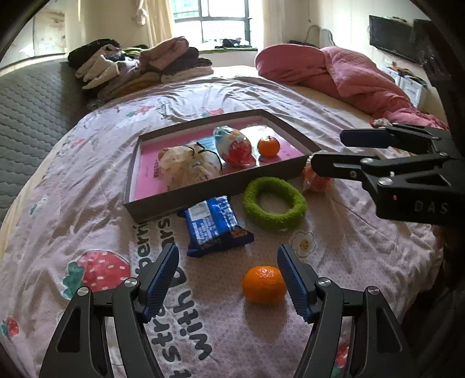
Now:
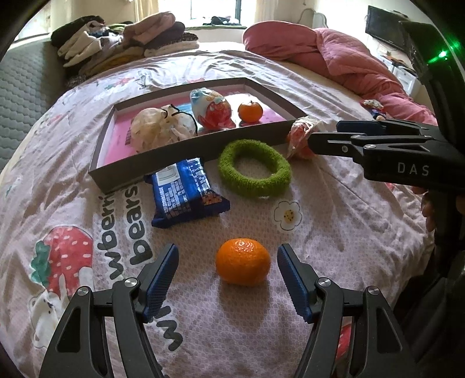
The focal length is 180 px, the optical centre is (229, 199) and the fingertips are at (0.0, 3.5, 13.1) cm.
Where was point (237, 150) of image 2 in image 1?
[258, 187]
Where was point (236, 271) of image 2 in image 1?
[258, 292]
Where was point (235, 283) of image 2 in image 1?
[257, 303]
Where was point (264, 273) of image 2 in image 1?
[282, 293]
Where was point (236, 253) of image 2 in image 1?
[260, 278]
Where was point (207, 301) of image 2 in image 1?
[234, 317]
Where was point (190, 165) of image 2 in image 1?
[219, 203]
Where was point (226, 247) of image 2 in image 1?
[251, 273]
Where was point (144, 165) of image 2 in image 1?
[175, 200]
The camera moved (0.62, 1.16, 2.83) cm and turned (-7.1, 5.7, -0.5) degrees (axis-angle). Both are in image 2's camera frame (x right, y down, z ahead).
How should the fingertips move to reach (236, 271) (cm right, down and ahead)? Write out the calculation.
Match in image 1: (258, 292)
Lens distortion: too large to triangulate
Depth ≈ 11.6 cm
Right of the camera ≈ 0.4 cm
Down from the camera ≈ 4.9 cm
Offset = (right, down, depth) - fingertips = (0.4, 4.9, 11.6) - (0.0, 3.5, 13.1) = (0.4, 1.4, -1.5) cm
If I closed now, would that point be between the fingertips? maybe
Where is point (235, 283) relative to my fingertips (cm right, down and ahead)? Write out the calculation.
Match in image 1: (257, 303)
Lens distortion: too large to triangulate
Depth ≈ 12.0 cm
Right of the camera ≈ 0.4 cm
Down from the camera ≈ 6.1 cm
Offset = (right, down, depth) - fingertips = (0.4, 6.1, 12.0) - (0.0, 3.5, 13.1) = (0.4, 2.6, -1.1) cm
If I closed now, would that point be between the fingertips? no
